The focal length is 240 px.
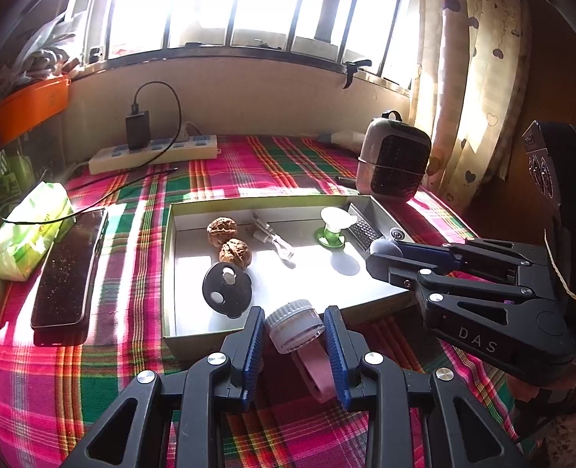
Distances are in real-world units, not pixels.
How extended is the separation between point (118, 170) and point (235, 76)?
311mm

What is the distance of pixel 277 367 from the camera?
14.9 centimetres

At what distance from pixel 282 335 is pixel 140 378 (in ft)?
0.22

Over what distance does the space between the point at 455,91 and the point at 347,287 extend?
0.51m

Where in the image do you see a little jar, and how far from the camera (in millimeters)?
(296, 326), 104 millimeters

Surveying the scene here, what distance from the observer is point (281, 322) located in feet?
0.35

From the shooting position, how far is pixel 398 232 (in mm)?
169

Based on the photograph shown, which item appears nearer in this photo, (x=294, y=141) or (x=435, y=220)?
(x=435, y=220)

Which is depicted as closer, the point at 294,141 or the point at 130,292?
the point at 130,292

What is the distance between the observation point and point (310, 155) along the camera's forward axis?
48.4 centimetres

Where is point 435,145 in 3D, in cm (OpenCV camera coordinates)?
(33.8, -21.2, 45.2)

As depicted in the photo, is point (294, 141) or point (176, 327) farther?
point (294, 141)

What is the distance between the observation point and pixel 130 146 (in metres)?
0.35

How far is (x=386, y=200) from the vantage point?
36.4cm

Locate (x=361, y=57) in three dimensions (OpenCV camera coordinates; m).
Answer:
(0.191, -0.481, 0.494)

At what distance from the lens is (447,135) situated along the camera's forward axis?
43.0cm

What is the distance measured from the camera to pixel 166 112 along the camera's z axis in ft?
1.39

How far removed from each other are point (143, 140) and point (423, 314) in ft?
1.55
